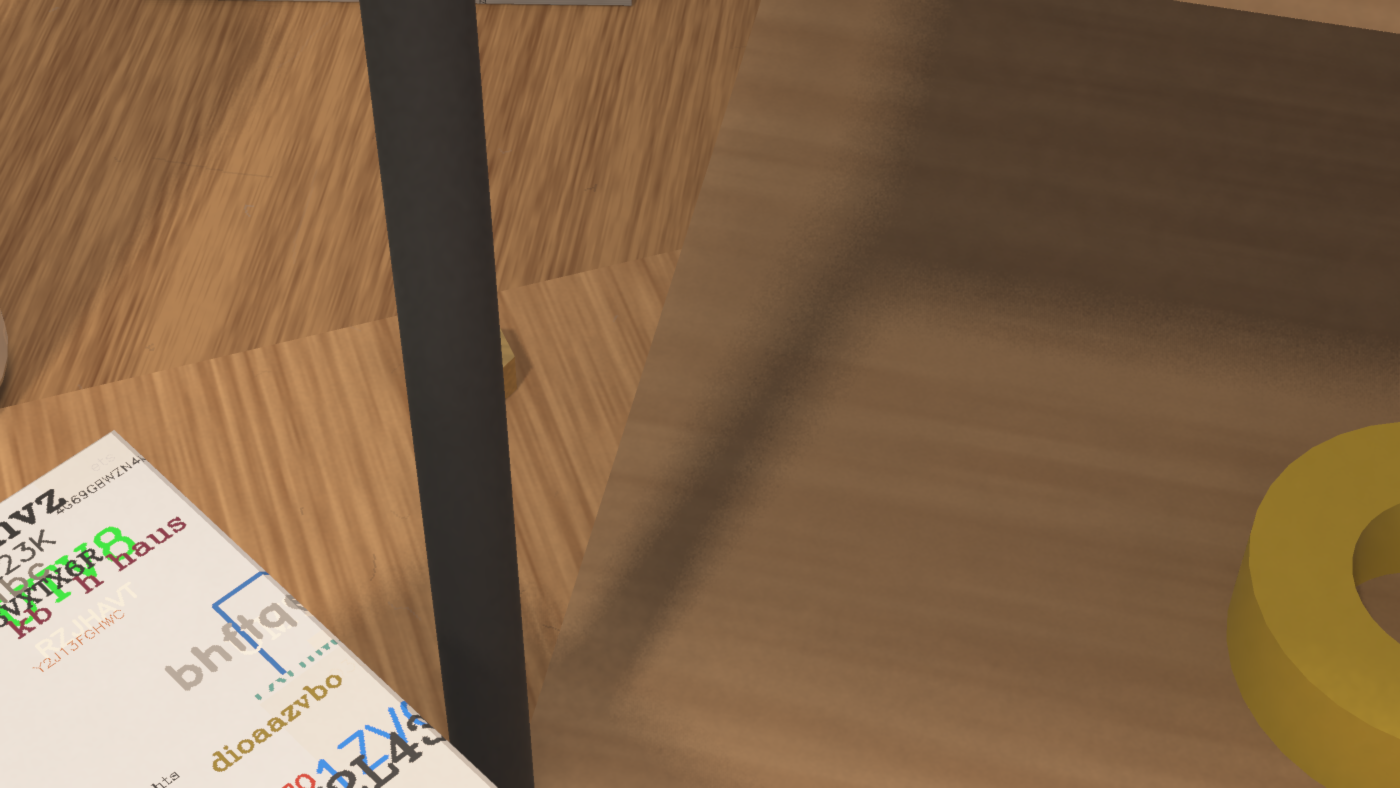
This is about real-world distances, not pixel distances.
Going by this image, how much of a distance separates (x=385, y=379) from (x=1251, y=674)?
0.500ft

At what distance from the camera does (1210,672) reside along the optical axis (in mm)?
366

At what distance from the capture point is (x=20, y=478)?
39.5cm

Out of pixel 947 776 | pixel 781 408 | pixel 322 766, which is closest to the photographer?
pixel 322 766

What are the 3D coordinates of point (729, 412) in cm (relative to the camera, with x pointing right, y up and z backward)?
(0.5, -0.3, -39.9)

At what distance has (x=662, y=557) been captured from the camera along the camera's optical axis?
37.9 cm

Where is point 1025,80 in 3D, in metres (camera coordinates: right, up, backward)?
(0.062, 0.059, -0.455)

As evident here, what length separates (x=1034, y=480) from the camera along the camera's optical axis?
0.390 m

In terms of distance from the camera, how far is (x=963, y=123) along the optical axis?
0.446 m

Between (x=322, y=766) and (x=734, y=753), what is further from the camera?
(x=734, y=753)

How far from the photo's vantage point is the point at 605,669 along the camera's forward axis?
0.365 m

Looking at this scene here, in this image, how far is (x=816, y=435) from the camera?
396 mm

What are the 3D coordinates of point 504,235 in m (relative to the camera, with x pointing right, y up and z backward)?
(-0.036, 0.029, -0.436)

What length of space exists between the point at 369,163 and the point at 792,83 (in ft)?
0.266

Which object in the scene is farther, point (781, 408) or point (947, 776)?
point (781, 408)

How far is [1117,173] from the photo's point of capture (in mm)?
438

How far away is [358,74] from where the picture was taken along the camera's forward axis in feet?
1.525

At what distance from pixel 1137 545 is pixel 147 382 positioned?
168 mm

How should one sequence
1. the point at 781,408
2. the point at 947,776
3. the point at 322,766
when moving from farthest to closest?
the point at 781,408, the point at 947,776, the point at 322,766

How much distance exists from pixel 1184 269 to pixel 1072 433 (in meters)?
0.045

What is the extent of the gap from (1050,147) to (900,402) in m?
0.070
